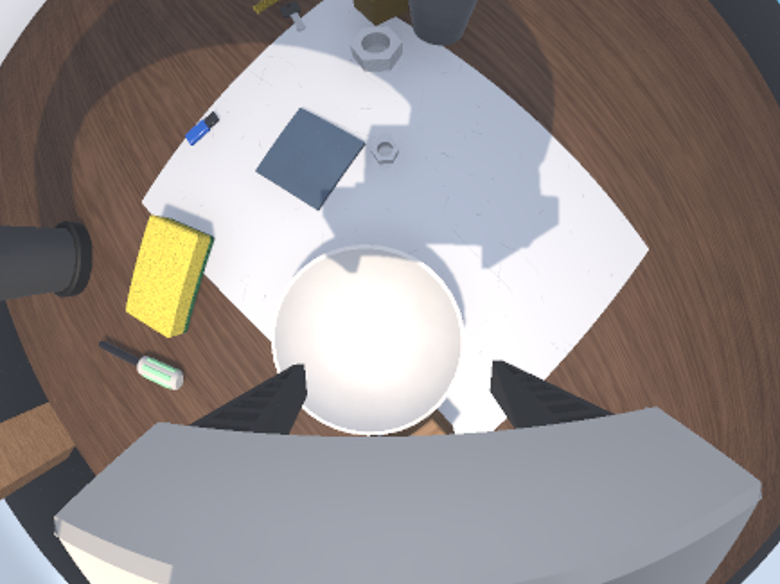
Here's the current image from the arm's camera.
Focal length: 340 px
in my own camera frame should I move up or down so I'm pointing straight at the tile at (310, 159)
up
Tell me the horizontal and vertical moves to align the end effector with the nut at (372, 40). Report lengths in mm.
left: 17 and up: 247
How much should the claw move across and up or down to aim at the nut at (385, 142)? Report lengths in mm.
left: 6 and up: 141
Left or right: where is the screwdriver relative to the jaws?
left
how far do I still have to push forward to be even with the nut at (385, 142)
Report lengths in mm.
132
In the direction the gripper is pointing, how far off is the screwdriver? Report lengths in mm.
123
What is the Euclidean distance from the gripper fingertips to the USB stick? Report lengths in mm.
287
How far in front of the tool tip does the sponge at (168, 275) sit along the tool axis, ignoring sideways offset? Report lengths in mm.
113
